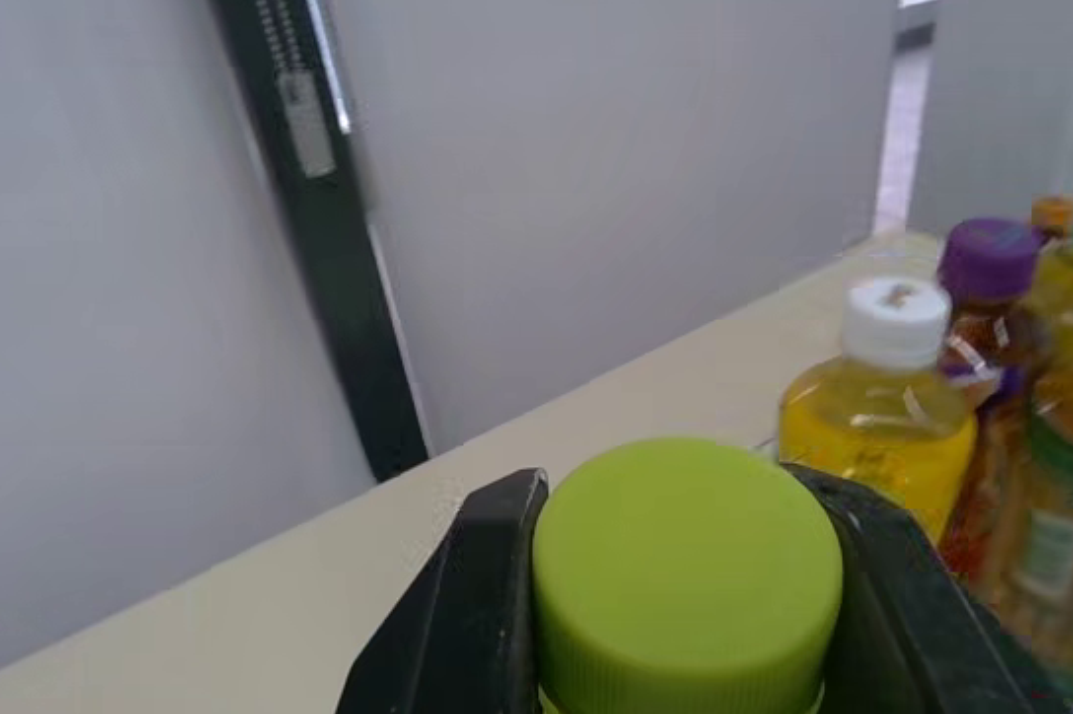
- 1 centimetre wide hole, the white cap near [894, 314] pass or not
- no
- What's the camera's distance to the white cap near [894, 314], in cm? Tell me briefly.
- Looking through the camera, the white cap near [894, 314] is about 23.1 centimetres away.
